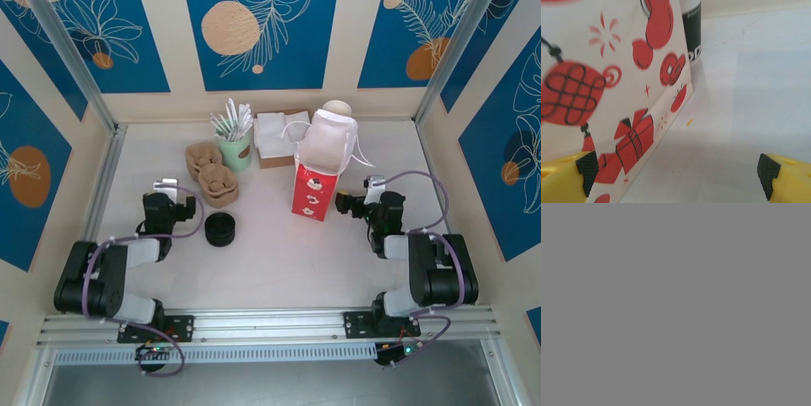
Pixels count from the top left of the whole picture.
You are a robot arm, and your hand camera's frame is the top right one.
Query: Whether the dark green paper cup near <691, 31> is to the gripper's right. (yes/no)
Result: Yes.
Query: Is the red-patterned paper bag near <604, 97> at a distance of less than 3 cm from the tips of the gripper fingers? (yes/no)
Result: No.
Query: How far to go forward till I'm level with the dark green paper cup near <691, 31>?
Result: 0.183 m.
